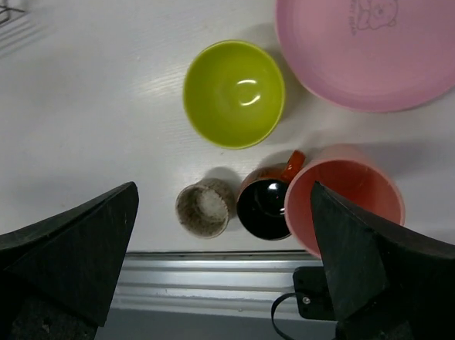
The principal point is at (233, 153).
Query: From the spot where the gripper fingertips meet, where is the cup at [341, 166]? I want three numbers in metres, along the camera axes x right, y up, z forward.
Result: (0.128, 0.003, 0.195)
